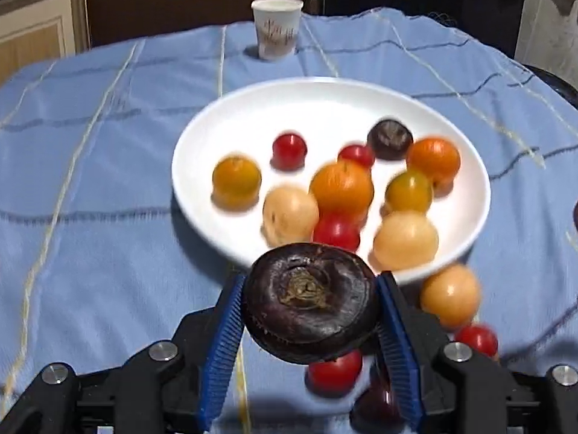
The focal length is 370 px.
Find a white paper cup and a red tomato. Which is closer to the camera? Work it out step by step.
White paper cup: pixel (276, 14), depth ≈ 45.8 cm
Red tomato: pixel (289, 148), depth ≈ 30.3 cm
Comparison: 30.3 < 45.8
Closer to the camera: red tomato
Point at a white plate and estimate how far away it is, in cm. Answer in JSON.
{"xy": [336, 112], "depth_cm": 37.9}
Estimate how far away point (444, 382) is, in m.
0.070
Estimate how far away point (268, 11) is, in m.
0.456
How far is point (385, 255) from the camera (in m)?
0.226
